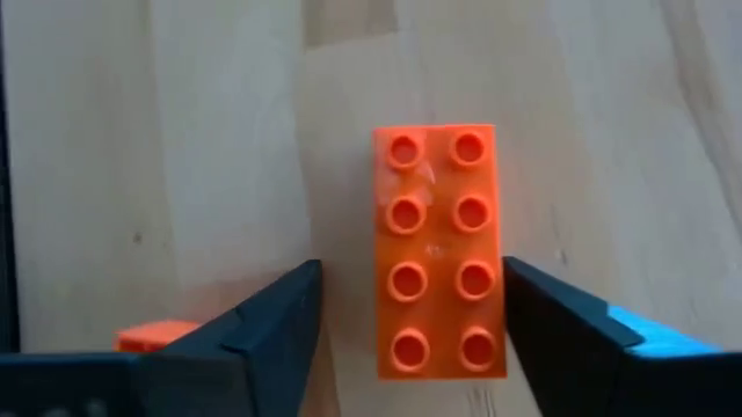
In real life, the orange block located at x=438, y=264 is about 5.8 centimeters long.
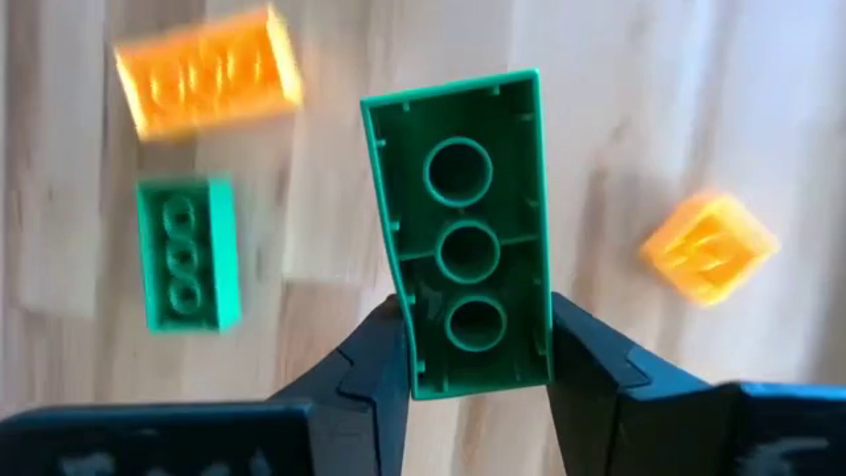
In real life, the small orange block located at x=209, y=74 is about 6.8 centimeters long.
